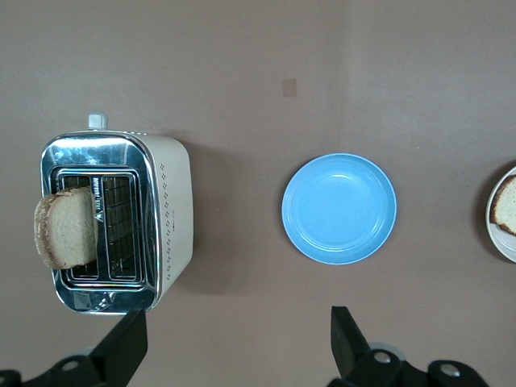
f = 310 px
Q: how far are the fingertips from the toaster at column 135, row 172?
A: Close to 28.6 cm.
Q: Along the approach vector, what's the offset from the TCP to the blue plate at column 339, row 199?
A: 39.6 cm forward.
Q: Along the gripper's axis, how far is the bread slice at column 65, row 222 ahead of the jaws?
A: The bread slice at column 65, row 222: 21.8 cm.
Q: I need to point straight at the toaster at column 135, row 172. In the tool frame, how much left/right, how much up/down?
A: The gripper should go 14.8 cm left and 7.2 cm up.
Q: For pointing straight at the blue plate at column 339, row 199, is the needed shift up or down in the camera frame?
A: Move the hand up.
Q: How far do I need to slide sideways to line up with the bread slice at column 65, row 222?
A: 23.0 cm left or so.
